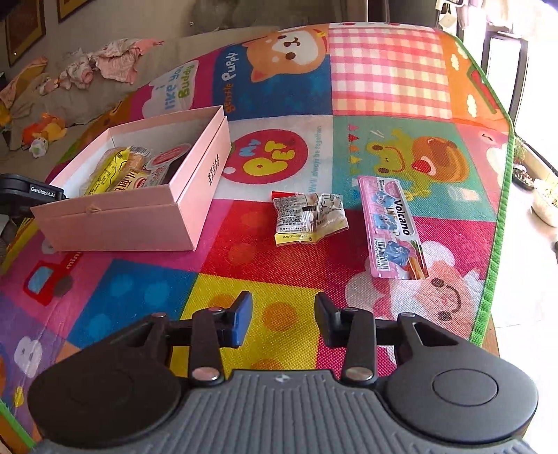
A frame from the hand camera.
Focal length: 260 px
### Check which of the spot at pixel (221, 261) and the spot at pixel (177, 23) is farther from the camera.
the spot at pixel (177, 23)

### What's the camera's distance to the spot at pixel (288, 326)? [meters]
0.164 metres

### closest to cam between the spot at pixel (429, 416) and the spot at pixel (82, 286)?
the spot at pixel (429, 416)

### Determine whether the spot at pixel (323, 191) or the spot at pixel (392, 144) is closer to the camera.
the spot at pixel (323, 191)

